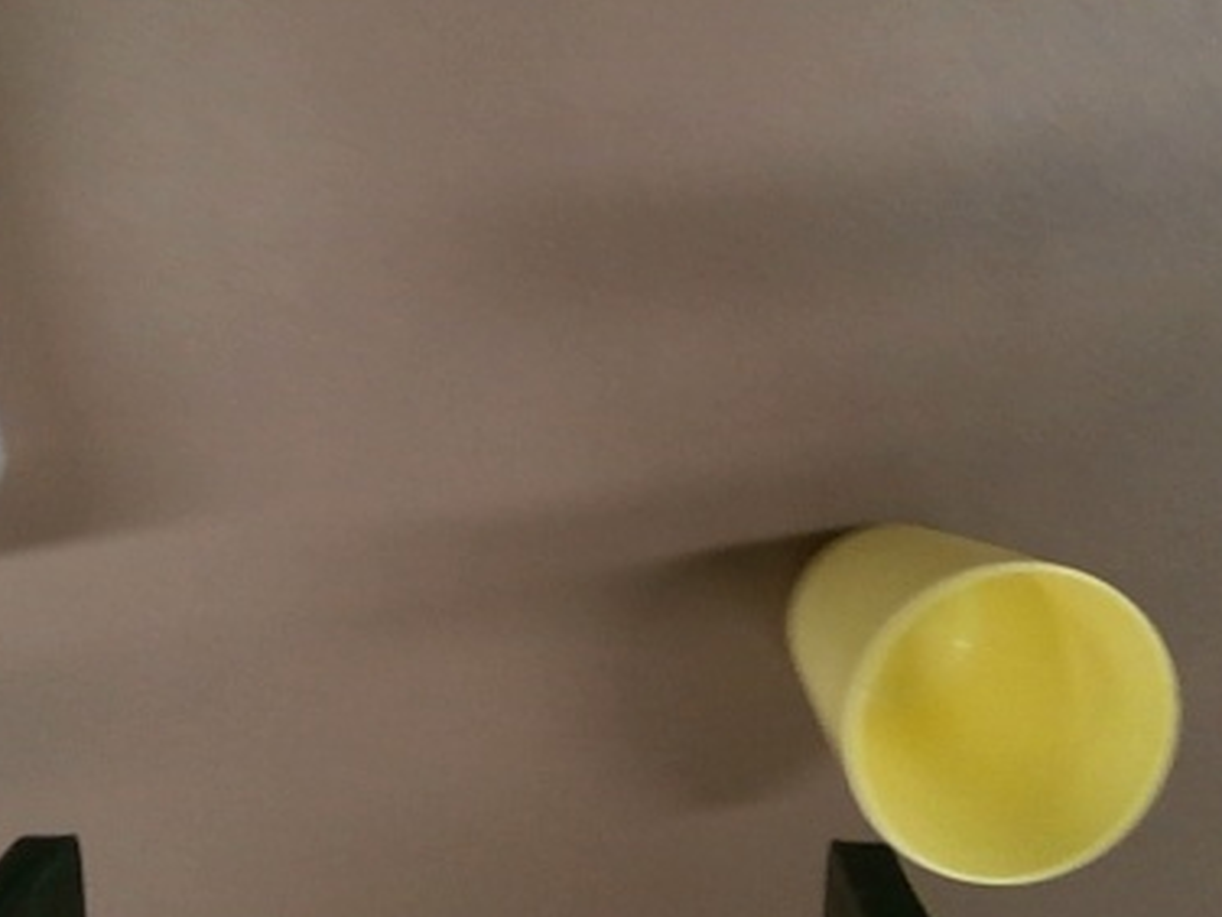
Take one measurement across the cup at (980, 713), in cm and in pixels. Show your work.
Physical span ≈ 9.1 cm
Edge pixels: (793, 656), (1166, 770)
Span in the image = √((1166 − 793)² + (770 − 656)²) = 390 px
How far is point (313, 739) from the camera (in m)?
0.351
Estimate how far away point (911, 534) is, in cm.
33.2
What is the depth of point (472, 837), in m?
0.360
